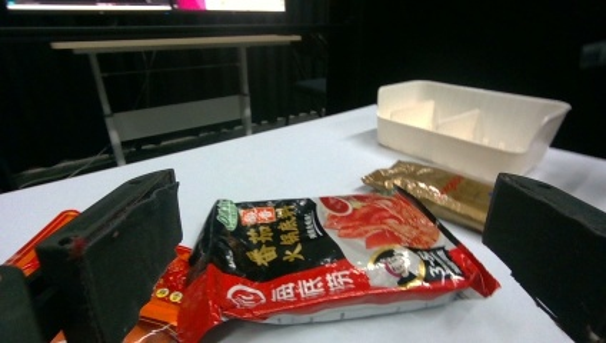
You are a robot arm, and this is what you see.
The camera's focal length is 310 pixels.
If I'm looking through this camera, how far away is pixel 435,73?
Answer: around 120.8 cm
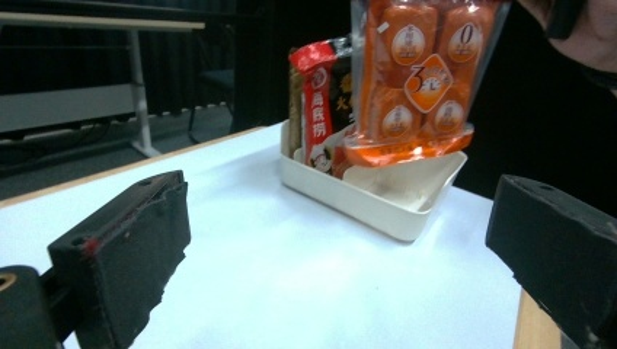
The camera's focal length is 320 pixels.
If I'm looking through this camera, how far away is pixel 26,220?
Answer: around 34.1 cm
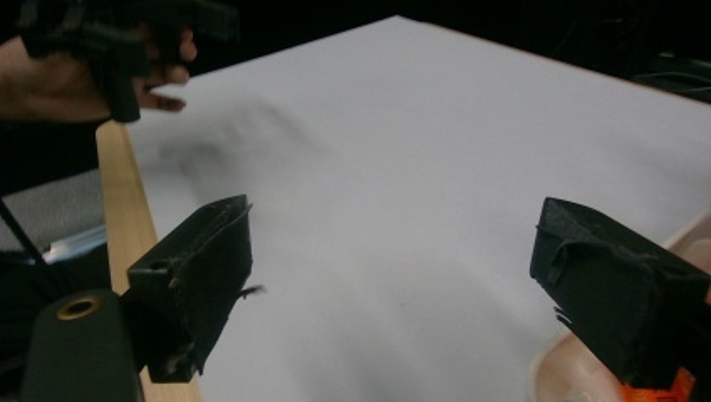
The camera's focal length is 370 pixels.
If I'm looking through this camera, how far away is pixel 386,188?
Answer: around 31.5 cm
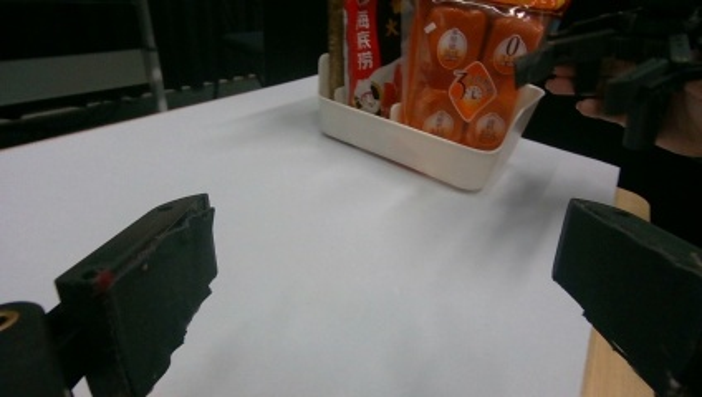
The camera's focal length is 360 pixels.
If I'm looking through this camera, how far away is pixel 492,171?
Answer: around 35.8 cm
